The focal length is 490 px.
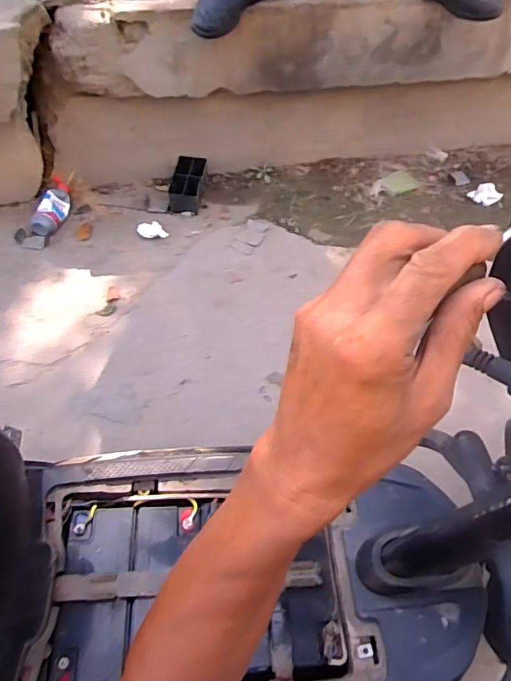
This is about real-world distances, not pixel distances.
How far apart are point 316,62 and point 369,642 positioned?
4.422 ft

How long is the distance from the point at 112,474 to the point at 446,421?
759 mm

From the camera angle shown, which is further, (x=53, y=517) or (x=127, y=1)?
(x=127, y=1)

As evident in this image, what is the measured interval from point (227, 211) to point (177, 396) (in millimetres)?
678

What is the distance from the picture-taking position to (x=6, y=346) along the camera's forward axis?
3.801 ft

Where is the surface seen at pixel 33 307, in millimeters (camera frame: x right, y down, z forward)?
(-557, -81, 1227)

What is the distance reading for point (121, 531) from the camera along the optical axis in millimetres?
571

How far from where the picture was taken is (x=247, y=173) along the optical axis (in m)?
1.61

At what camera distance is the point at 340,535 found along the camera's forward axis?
0.59 meters

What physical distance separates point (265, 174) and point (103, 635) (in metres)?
1.39

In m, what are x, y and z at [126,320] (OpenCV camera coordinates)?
(-0.321, -0.050, 1.217)

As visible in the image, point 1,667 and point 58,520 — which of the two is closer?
point 1,667

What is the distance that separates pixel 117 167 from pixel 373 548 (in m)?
1.35

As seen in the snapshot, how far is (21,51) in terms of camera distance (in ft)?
3.61

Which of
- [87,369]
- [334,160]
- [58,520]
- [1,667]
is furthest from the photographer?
[334,160]

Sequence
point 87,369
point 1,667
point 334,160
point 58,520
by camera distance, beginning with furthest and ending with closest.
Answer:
point 334,160 → point 87,369 → point 58,520 → point 1,667

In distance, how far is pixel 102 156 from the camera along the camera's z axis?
147.2cm

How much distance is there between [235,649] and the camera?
32.2 cm

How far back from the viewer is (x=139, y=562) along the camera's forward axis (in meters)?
0.56

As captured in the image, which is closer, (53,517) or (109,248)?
(53,517)

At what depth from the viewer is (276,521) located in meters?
0.26

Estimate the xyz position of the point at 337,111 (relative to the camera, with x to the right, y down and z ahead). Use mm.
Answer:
(268, -748, 1600)

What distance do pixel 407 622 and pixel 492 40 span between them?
4.686 feet
